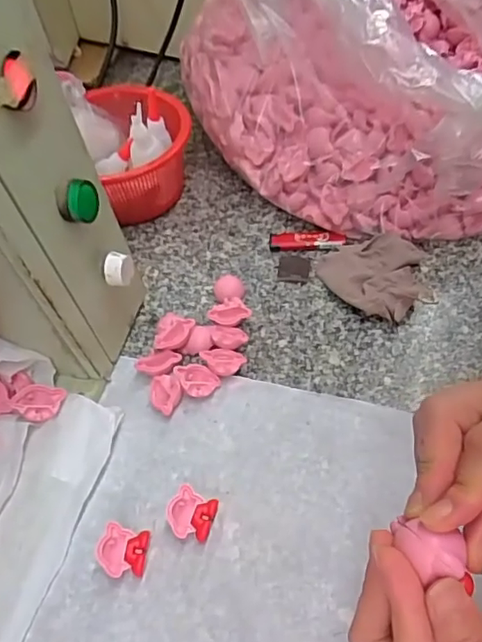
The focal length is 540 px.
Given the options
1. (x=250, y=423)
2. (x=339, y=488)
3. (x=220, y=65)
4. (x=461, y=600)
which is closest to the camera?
(x=461, y=600)

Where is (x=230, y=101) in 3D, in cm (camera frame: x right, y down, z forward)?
(-0.5, -20.5, 57.5)

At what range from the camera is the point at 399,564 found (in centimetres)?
19.0

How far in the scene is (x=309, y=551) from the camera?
0.36m

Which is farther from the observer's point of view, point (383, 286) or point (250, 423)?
point (383, 286)

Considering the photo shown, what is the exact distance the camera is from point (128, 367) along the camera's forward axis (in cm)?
49.0

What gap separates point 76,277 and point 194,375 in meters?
0.11

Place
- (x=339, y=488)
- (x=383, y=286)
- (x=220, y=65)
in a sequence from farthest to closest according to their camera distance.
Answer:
(x=220, y=65), (x=383, y=286), (x=339, y=488)

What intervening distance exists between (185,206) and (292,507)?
359 millimetres

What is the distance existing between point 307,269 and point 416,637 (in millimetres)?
394

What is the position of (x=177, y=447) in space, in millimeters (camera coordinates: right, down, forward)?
(-50, 103, 432)

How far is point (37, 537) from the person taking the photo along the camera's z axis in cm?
39.1

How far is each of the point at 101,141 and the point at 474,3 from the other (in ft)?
1.43

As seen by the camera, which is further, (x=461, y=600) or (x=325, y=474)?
(x=325, y=474)

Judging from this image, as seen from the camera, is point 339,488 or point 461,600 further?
point 339,488

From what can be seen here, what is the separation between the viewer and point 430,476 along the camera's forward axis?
0.680 ft

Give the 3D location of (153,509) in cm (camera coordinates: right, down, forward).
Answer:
(-6.5, 14.3, 40.1)

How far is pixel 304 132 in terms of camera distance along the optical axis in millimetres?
572

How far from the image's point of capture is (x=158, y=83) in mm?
784

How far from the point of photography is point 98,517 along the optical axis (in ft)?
1.31

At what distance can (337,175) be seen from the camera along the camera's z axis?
1.795ft

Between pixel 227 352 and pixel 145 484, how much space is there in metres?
0.13

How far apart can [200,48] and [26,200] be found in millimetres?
341
